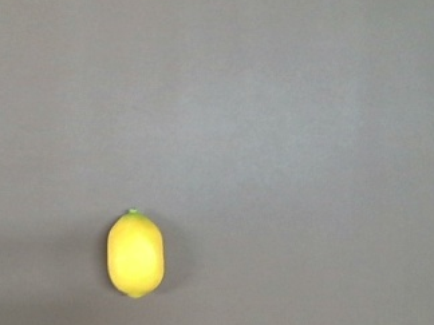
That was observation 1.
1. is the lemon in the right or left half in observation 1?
left
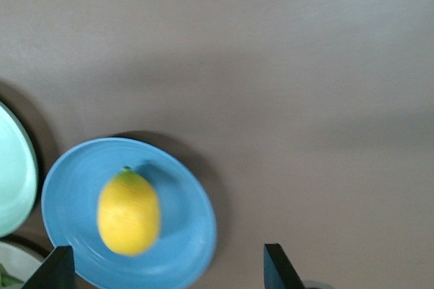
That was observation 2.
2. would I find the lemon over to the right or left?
left
